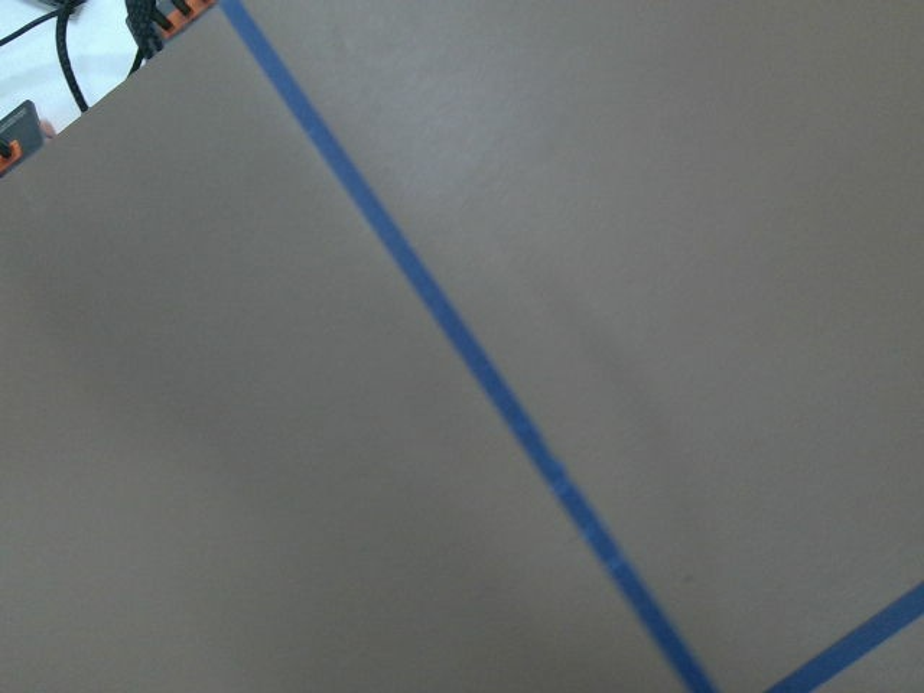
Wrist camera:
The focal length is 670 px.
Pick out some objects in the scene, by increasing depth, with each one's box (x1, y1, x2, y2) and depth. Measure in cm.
blue tape strip: [767, 582, 924, 693], 27.0 cm
blue tape strip: [221, 0, 715, 693], 32.5 cm

